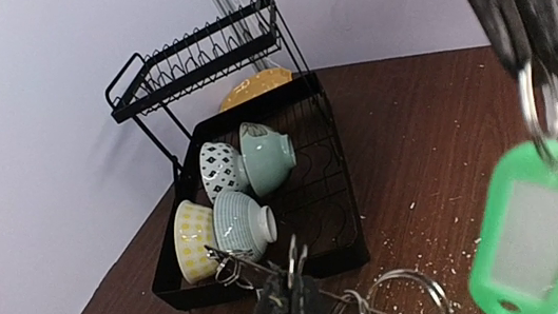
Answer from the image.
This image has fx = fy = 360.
Moving the green-tagged key at (547, 214) away from the photo's centre by pushing: which side is the pusher on, left or right?
(A) right
(B) left
B
Should a stitched panorama frame go on the right or left edge to reveal more space on the side of the gripper opposite the green-tagged key at (547, 214)?
(A) right
(B) left
B
